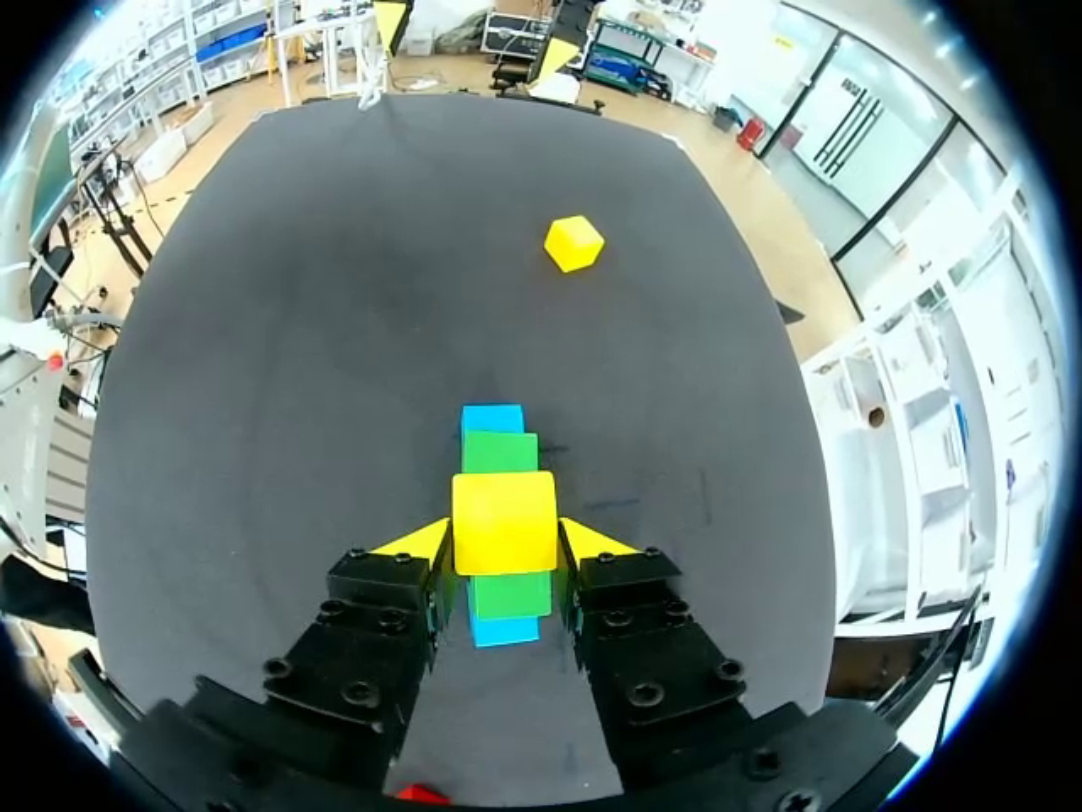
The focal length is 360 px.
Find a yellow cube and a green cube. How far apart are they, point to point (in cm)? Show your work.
Yellow cube: at (572, 244), depth ≈ 24.4 cm
Green cube: at (491, 452), depth ≈ 14.2 cm
Gap across the image ≈ 14.2 cm
Depth gap = 24.4 - 14.2 = 10.2 cm
Straight-line distance = √(gap across the image² + depth gap²) = √(14.2² + 10.2²) = 17.5 cm
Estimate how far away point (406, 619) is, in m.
0.06
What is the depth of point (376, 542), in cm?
17.0
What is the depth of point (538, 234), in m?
0.28
